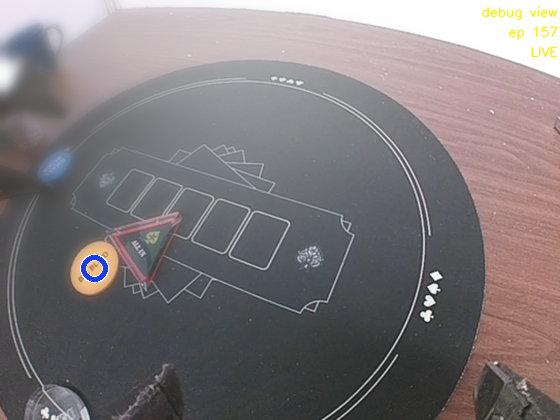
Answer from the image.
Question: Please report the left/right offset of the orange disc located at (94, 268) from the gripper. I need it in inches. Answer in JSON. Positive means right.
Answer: {"right_in": -7.6}

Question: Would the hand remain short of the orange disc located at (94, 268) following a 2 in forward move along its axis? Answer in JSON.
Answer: {"estimate": true}

